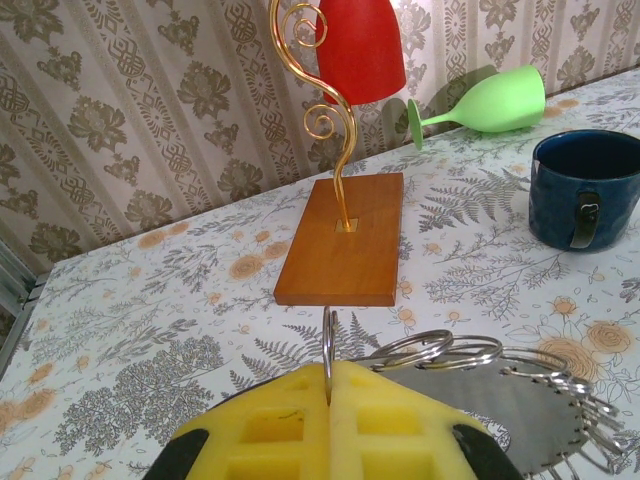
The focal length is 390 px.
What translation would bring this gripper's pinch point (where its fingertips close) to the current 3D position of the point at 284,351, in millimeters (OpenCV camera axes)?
(-37, 67, 263)

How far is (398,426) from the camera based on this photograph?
0.07 metres

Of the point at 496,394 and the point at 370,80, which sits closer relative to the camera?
the point at 496,394

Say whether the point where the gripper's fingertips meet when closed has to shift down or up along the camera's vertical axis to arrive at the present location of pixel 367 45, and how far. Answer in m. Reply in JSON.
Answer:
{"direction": "up", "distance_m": 0.203}

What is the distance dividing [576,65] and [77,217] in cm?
80.2

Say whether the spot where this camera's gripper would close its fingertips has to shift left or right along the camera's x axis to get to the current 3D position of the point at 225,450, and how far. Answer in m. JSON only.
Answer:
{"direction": "left", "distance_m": 0.017}

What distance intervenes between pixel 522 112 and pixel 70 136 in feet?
1.94

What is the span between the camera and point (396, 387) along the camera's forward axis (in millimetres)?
77

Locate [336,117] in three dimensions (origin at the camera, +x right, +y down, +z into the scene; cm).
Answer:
(1.9, -18.0, 56.8)

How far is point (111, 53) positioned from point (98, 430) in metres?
0.40

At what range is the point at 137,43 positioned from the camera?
452 millimetres

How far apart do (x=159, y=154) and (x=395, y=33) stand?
1.148 ft

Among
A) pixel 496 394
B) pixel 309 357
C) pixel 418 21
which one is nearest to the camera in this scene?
pixel 496 394

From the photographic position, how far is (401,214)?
1.506 ft

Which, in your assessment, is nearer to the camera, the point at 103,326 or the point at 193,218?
the point at 103,326

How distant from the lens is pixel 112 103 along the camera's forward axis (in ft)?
1.58

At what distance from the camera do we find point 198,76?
19.26 inches

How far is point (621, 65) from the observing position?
0.64 metres

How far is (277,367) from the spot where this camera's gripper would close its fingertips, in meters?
0.27

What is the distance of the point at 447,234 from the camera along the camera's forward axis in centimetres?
42.8

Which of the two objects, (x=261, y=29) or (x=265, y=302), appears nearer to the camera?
(x=265, y=302)

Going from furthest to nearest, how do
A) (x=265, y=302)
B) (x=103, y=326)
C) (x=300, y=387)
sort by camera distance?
(x=103, y=326) > (x=265, y=302) > (x=300, y=387)

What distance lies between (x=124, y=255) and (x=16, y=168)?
0.17 metres

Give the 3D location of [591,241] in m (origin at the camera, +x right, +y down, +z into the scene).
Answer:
(0.245, 0.001, 0.352)

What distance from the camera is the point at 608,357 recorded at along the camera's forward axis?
28.7cm

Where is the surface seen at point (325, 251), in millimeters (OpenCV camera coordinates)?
(2, 12, 425)

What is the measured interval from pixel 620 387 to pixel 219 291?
0.37 metres
